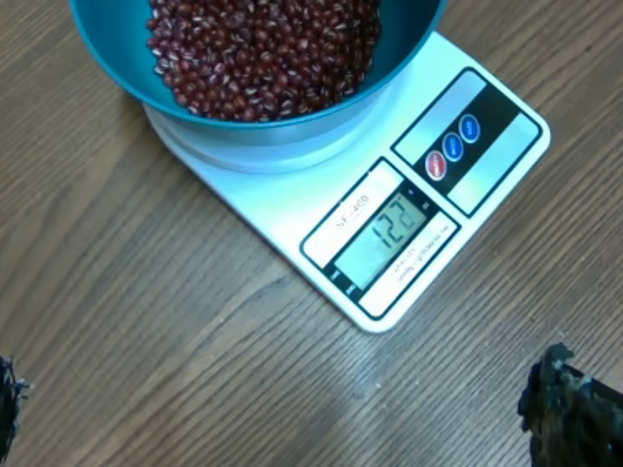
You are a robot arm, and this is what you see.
> Forward distance along the gripper's axis, fingertips to the white scale at (409, 230)?
a: 17.2 cm
b: 32.8 cm
a
> Is the white scale at (409, 230) positioned to the left or right of the gripper in this frame?
a: left
b: right
b
